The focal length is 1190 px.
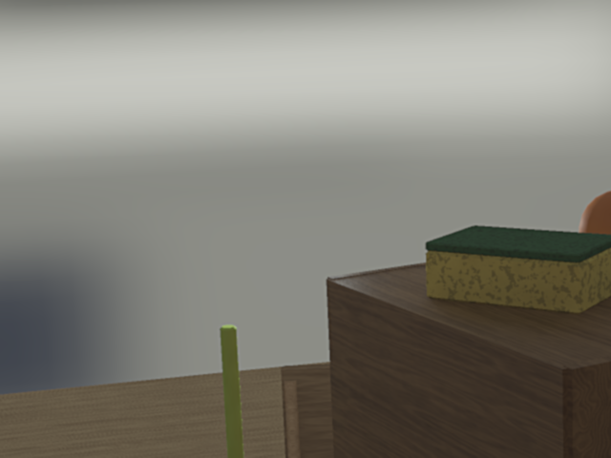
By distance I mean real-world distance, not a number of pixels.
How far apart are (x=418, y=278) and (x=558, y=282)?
0.494 feet

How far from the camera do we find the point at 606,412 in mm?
662

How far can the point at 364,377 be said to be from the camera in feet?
2.848

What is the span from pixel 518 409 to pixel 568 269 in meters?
0.114

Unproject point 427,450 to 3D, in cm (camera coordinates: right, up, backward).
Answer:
(8.1, -14.9, -79.6)

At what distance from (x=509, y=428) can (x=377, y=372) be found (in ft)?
0.529

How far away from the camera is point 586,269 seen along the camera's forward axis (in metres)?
0.765

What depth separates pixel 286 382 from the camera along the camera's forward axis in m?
2.648

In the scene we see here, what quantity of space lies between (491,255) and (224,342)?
0.336 m

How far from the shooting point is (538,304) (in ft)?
2.548

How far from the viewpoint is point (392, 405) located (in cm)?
83.3

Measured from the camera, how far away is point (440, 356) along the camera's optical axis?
76.6 cm

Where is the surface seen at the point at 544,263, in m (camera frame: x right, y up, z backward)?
(0.155, -0.023, -0.769)

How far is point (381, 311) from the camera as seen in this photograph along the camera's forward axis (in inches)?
32.76

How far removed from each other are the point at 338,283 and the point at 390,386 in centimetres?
9.6

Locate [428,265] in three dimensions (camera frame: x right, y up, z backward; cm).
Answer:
(8.5, -2.5, -82.1)

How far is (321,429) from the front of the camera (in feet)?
8.778
